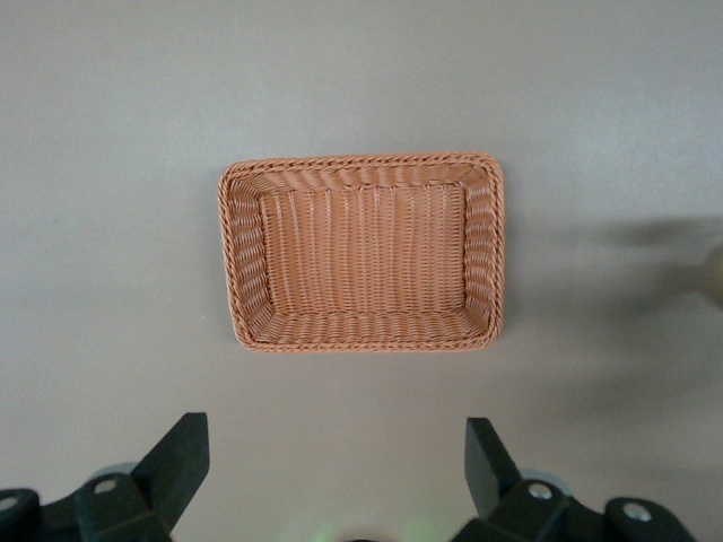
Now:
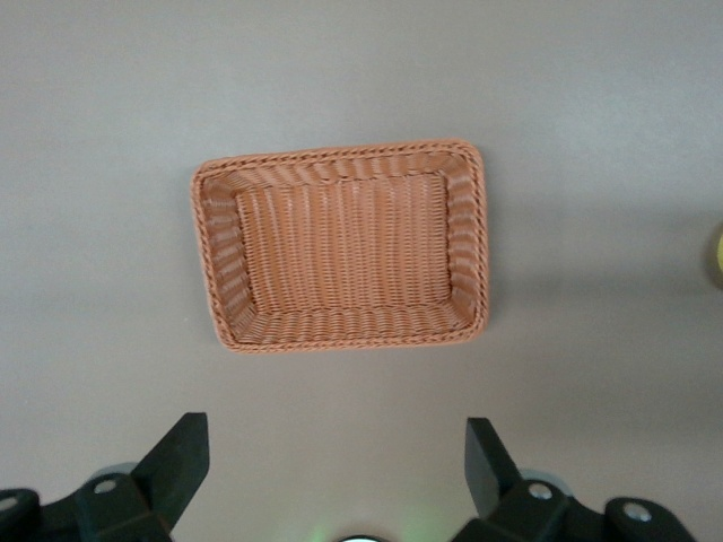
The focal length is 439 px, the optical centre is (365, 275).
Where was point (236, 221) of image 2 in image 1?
[259, 223]
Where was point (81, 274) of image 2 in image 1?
[103, 268]
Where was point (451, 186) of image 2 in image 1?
[470, 198]
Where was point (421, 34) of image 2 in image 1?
[448, 50]
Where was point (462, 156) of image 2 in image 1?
[483, 168]
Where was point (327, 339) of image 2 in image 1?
[342, 341]
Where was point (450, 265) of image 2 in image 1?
[465, 274]
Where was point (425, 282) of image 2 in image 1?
[440, 290]
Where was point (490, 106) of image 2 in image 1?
[511, 122]
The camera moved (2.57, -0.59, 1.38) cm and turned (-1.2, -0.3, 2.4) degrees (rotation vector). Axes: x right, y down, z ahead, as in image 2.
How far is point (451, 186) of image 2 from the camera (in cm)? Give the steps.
In image 1: (470, 198)
Lens distortion: small
Corrected for the turn = (470, 198) rotated by (1.2, 0.3, -2.4) degrees = (469, 184)
Shift in x = 469 - 451 = 18 px
Pixels from centre = 469 - 365 = 104 px
Depth = (focal length * move right - pixels from centre * move ahead) / shift = (439 * 2.57 - 104 * 1.38) / 18 = (1128.23 - 143.52) / 18 = 984.71 / 18 = 54.7 cm
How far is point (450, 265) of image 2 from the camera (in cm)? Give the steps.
In image 1: (465, 274)
Lens distortion: small
Corrected for the turn = (465, 274) rotated by (1.2, 0.3, -2.4) degrees = (467, 261)
Shift in x = 467 - 450 = 17 px
Pixels from centre = 467 - 365 = 102 px
Depth = (focal length * move right - pixels from centre * move ahead) / shift = (439 * 2.57 - 102 * 1.38) / 17 = (1128.23 - 140.76) / 17 = 987.47 / 17 = 58.1 cm
